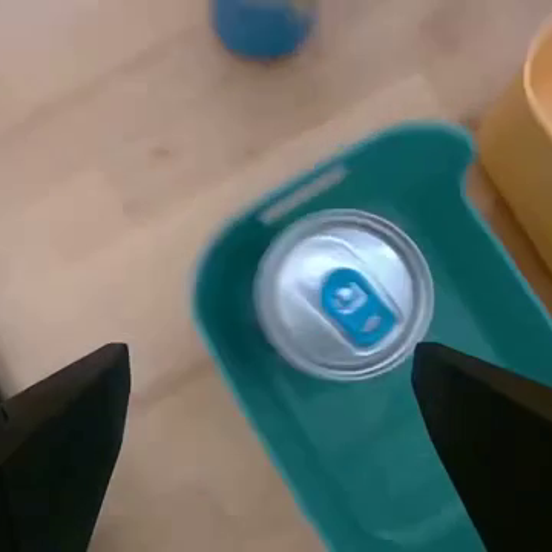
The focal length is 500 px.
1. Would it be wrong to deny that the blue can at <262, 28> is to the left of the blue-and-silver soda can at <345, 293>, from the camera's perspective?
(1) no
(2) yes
2
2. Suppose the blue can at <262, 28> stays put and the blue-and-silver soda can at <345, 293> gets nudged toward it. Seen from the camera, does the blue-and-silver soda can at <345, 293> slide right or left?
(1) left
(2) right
1
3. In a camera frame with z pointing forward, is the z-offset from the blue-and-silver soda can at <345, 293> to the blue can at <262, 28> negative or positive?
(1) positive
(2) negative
1
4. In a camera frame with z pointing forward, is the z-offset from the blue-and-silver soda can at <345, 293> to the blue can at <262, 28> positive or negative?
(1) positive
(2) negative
1
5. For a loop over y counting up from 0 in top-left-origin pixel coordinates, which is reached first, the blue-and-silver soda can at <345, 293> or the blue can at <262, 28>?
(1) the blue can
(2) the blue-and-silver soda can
1
